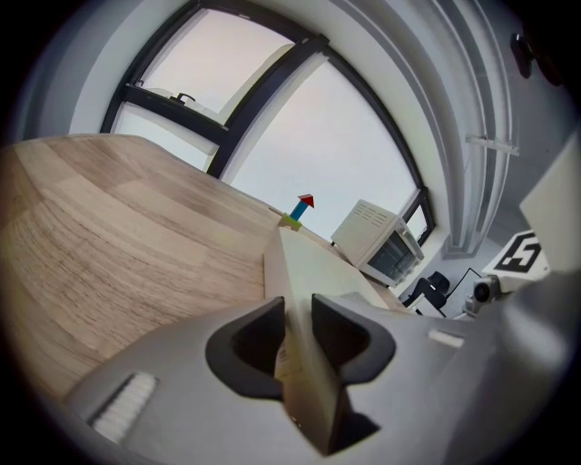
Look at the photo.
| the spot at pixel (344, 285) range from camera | 178 millimetres |
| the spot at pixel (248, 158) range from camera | 743 millimetres |
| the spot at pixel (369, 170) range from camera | 967 millimetres |
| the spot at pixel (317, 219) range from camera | 1042 millimetres |
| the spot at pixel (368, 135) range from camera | 833 millimetres |
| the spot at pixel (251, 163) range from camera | 761 millimetres |
